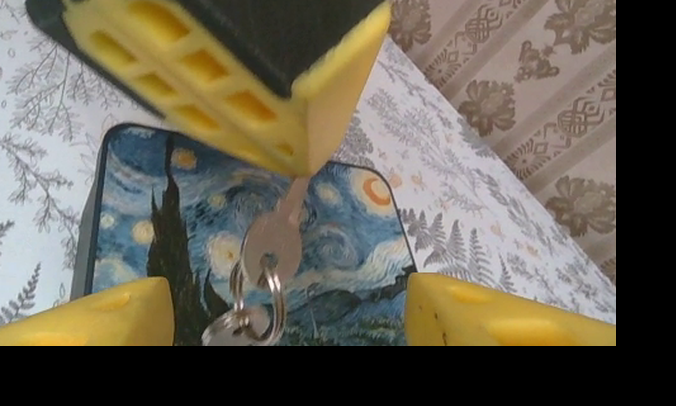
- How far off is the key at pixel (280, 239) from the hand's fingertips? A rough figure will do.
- Estimated at 2 centimeters.
